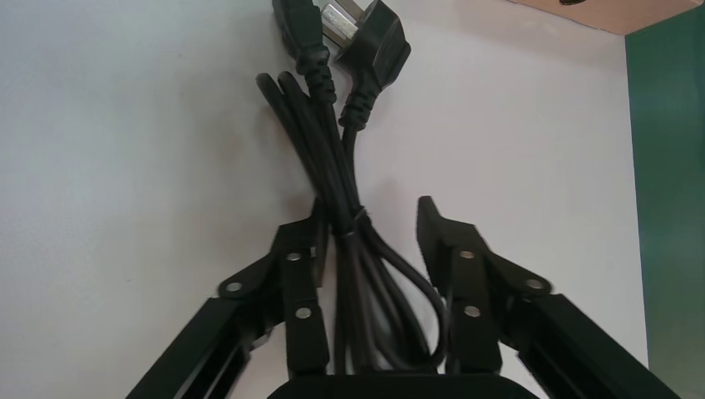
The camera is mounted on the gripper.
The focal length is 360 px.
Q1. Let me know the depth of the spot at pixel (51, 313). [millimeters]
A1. 118 mm.

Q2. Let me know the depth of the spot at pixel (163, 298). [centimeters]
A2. 13.3 cm.

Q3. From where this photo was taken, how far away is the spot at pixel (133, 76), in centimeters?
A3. 13.1 cm.

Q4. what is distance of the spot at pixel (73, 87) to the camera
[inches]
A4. 4.8 in.

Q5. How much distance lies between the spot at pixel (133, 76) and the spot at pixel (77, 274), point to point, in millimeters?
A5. 72 mm.

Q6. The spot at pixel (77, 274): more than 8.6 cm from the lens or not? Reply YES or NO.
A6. YES.

